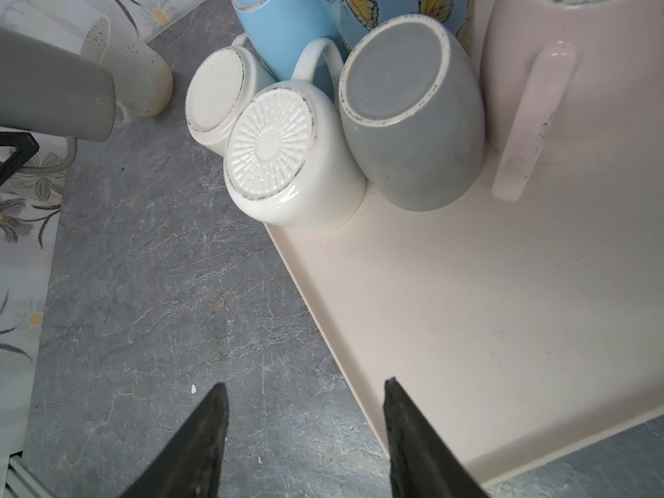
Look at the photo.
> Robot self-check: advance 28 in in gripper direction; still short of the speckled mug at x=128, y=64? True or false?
False.
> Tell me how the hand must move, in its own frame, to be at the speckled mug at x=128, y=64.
8.7 in left; 4.6 in up; 13.6 in forward.
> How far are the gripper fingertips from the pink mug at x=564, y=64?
6.1 in.
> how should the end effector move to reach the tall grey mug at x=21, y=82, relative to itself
8.6 in left; 3.7 in up; 7.1 in forward.
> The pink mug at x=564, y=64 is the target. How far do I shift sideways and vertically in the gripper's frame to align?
4.0 in right; 3.8 in up.
